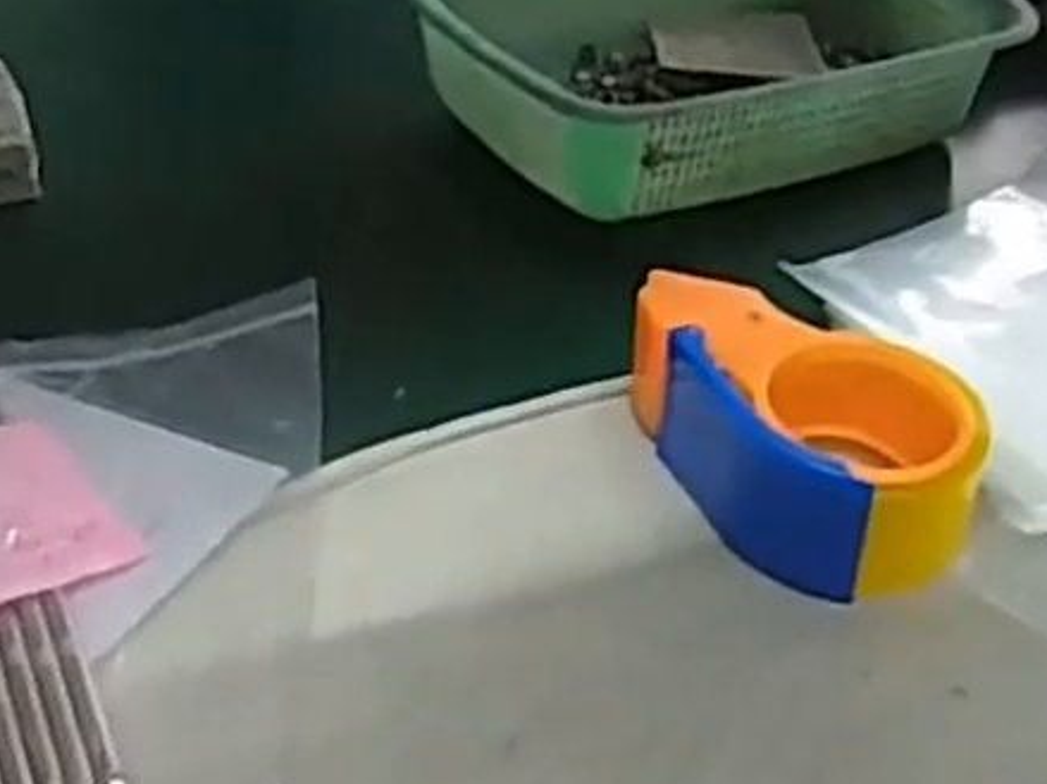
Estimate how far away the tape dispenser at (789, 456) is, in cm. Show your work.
Edges: (631, 384), (973, 514)
True size ~ 13.2 cm
Size in pixels = sqrt((973 - 631)**2 + (514 - 384)**2) = 366 px
Focal length ~ 1580 px
Distance from the camera = focal length * true size / size in pixels = 1580 * 13.2 / 366 = 57.0 cm
